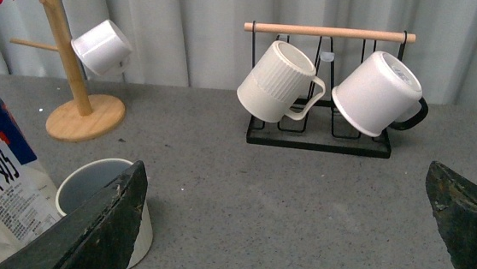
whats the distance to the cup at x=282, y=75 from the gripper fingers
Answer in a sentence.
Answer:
From the end effector fingertips to the cup at x=282, y=75 it is 36.9 cm.
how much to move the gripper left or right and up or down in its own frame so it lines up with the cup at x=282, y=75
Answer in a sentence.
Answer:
To line the gripper up with the cup at x=282, y=75 in its own frame, it should move 3.3 cm to the right and 14.3 cm down.
